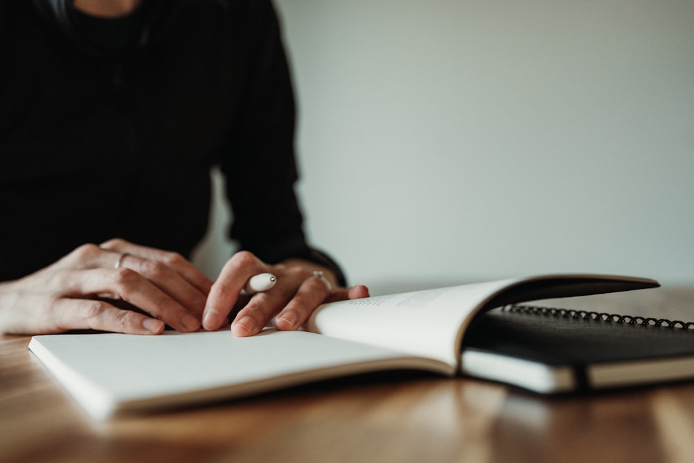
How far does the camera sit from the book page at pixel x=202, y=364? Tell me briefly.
The book page at pixel x=202, y=364 sits about 425 mm away.
